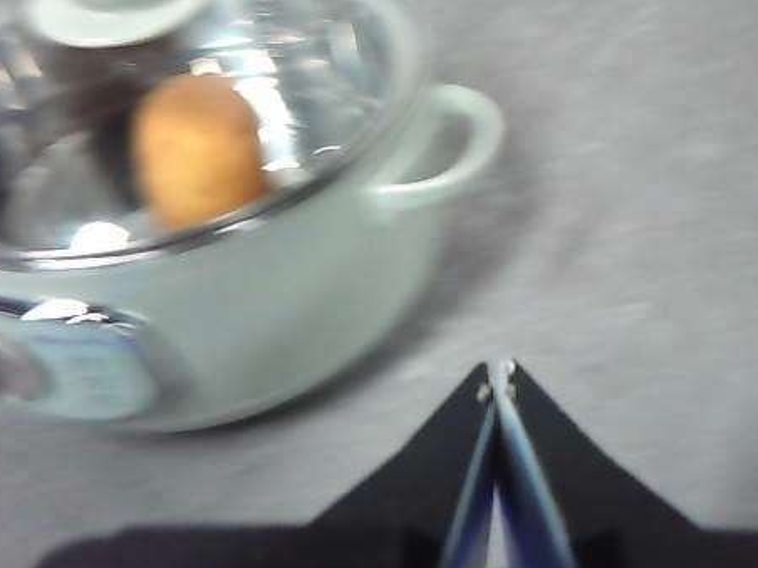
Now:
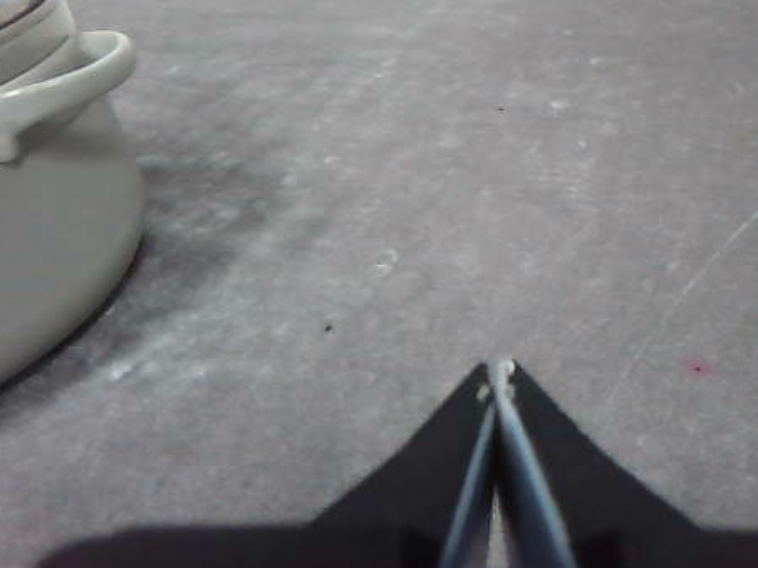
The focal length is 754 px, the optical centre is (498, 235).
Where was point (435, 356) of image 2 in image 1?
[694, 432]
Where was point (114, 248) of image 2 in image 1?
[429, 260]
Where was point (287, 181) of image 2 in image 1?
[556, 168]
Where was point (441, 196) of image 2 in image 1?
[703, 227]
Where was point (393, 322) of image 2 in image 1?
[656, 380]
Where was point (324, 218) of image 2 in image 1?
[591, 228]
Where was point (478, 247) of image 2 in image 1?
[738, 306]
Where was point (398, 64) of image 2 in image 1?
[662, 15]
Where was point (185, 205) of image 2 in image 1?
hidden
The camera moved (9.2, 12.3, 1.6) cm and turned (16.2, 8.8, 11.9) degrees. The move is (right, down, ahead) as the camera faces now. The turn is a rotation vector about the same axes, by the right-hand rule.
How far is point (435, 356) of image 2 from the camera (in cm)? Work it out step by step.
In image 1: (694, 432)
Lens distortion: small
Corrected for the turn = (694, 432) rotated by (-16.2, -8.8, -11.9) degrees = (652, 633)
Parallax in y = 633 - 356 = 277 px
Pixels from centre = 633 - 235 = 398 px
Depth = (focal length * move down - pixels from centre * move ahead) / parallax = (754 * 12.3 - 398 * 1.6) / 277 = (9274.2 - 636.8) / 277 = 8637.4 / 277 = 31.2 cm
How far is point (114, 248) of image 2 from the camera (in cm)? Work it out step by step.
In image 1: (429, 260)
Lens distortion: small
Corrected for the turn = (429, 260) rotated by (-16.2, -8.8, -11.9) degrees = (333, 512)
Parallax in y = 512 - 248 = 264 px
Pixels from centre = 512 - 235 = 277 px
Depth = (focal length * move down - pixels from centre * move ahead) / parallax = (754 * 12.3 - 277 * 1.6) / 264 = (9274.2 - 443.2) / 264 = 8831 / 264 = 33.5 cm
